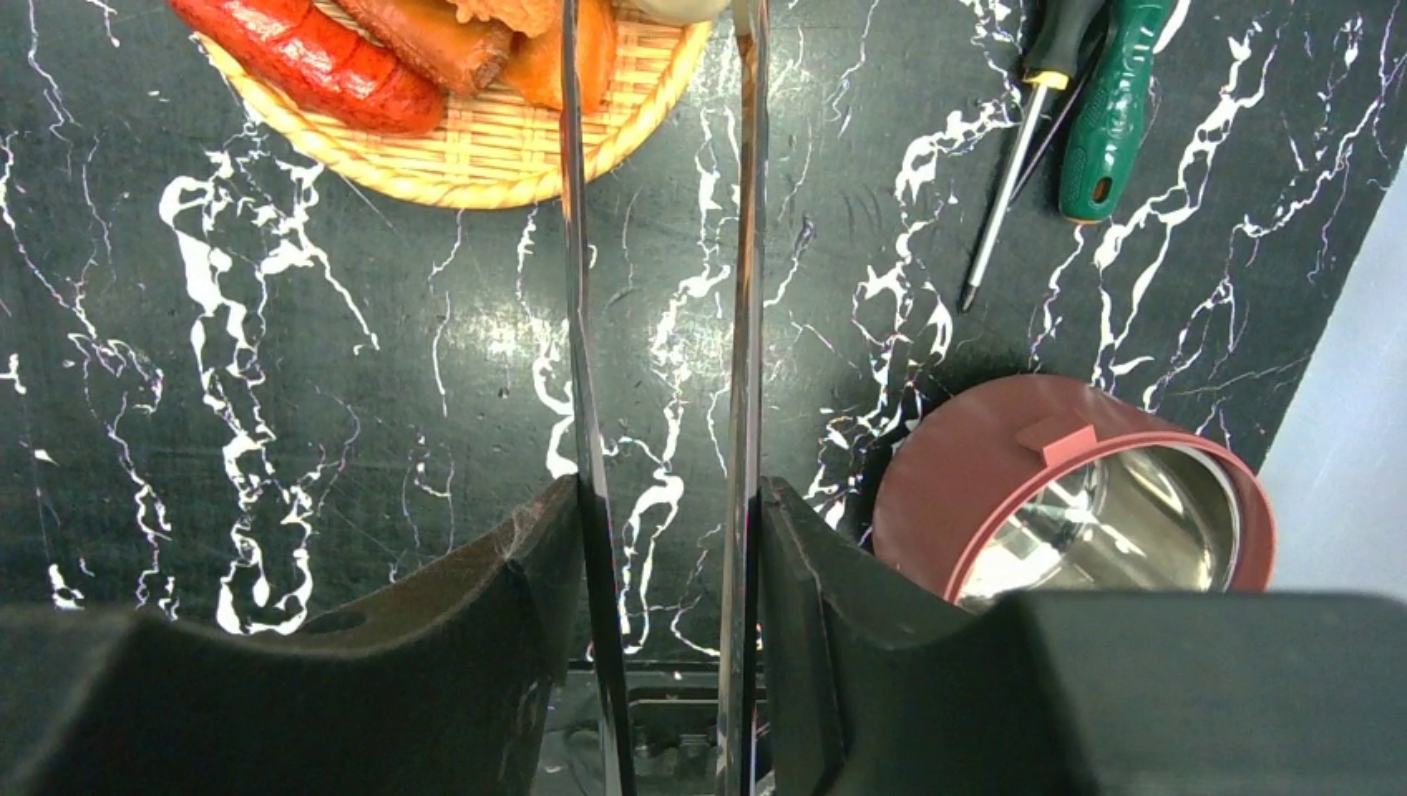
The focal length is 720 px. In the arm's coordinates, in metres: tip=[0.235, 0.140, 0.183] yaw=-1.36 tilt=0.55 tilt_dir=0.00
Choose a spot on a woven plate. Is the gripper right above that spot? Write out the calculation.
Woven plate: pixel (481, 166)
Spot straight below the gripper: (629, 316)
Error right in the picture ~ -0.053 m
Error up in the picture ~ 0.062 m
Picture right, in the arm's axes = (cos(yaw), sin(yaw)) = (cos(-1.36), sin(-1.36)) = (0.209, -0.978)
Picture up, in the arm's axes = (-sin(yaw), cos(yaw)) = (0.978, 0.209)
Move = error right * picture right + error up * picture up = -0.053 * (0.209, -0.978) + 0.062 * (0.978, 0.209) = (0.050, 0.065) m
Goal = tip + move = (0.235, 0.140) + (0.050, 0.065) = (0.285, 0.205) m
Distance to move = sqrt(0.050**2 + 0.065**2) = 0.082 m
Lined up (within 0.02 m)? 0.082 >= 0.02, so no
